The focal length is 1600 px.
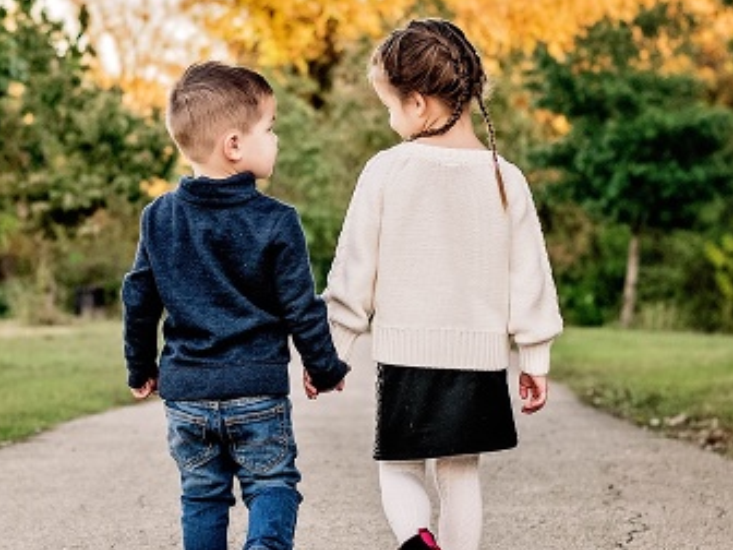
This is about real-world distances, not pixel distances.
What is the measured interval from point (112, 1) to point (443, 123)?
3750cm

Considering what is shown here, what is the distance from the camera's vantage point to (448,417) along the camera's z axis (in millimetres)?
4828

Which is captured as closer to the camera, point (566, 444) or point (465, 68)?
point (465, 68)

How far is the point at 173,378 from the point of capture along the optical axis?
4.81 m

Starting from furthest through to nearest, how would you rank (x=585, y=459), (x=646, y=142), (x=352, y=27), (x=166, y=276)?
1. (x=352, y=27)
2. (x=646, y=142)
3. (x=585, y=459)
4. (x=166, y=276)

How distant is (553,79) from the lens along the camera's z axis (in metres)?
34.5

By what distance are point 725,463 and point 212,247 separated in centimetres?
549

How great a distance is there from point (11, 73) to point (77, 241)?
15.8m

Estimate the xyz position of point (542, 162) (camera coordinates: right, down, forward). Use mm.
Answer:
(3740, -2418, 34834)

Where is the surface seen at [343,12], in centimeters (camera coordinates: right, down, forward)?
(-65, -757, 4606)

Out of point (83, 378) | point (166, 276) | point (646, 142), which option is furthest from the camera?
point (646, 142)

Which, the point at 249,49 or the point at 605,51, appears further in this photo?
the point at 249,49

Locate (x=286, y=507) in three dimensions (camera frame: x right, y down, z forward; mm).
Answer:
(-238, 687, 4785)

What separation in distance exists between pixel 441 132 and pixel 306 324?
73 cm

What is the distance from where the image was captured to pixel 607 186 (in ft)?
111

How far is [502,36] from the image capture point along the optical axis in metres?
40.7

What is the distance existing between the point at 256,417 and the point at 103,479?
12.6ft

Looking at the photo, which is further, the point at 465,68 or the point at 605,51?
the point at 605,51

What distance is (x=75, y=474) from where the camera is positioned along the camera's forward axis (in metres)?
8.61

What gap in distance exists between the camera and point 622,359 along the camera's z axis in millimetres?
20665

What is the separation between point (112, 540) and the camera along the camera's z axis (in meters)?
6.48

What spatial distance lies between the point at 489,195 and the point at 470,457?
80 centimetres

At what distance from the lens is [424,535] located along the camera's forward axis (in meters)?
4.72
